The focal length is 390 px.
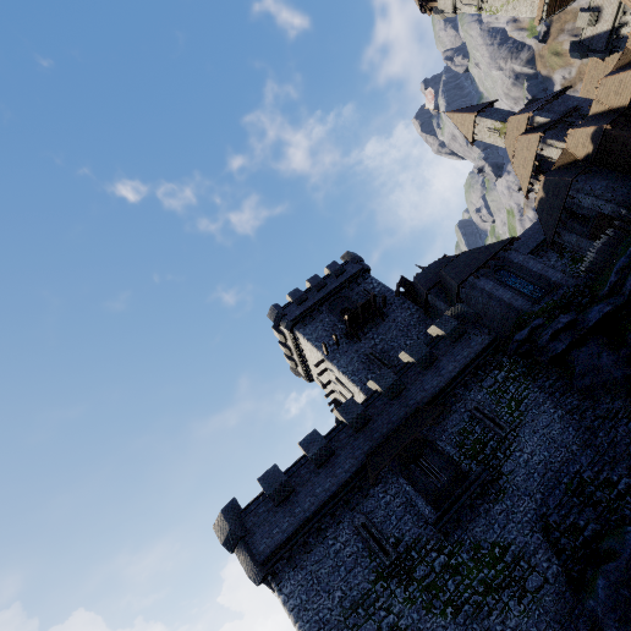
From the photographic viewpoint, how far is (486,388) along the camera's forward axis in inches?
968

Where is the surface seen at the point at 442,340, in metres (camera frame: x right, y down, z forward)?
(8.69, 1.64, 26.82)

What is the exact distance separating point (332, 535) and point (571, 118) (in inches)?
1660

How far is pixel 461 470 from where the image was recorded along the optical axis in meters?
22.4

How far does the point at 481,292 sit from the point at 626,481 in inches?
546

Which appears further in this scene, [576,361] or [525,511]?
[576,361]

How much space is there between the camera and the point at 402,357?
2697 centimetres

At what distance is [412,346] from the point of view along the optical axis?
2636 centimetres

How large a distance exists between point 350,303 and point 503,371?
54.2ft

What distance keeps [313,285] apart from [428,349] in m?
16.2

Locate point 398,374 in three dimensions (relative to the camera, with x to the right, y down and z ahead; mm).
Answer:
(5448, 3801, 25852)

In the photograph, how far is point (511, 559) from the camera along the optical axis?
19255mm

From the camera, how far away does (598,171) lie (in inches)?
1203

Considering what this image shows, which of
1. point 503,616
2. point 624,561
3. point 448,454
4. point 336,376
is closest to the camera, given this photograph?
point 624,561

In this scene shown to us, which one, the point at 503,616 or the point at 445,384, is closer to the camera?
the point at 503,616

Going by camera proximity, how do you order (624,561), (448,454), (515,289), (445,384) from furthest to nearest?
(515,289) → (445,384) → (448,454) → (624,561)

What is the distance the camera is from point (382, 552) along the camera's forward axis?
20.3 m

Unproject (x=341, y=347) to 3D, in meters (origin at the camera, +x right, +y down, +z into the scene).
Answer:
(2.42, 2.80, 35.21)

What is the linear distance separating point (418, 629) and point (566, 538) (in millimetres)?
8095

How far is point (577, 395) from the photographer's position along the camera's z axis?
23.1 metres

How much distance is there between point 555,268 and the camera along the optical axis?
29141mm

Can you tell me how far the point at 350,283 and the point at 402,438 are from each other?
1995cm

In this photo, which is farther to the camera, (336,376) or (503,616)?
(336,376)
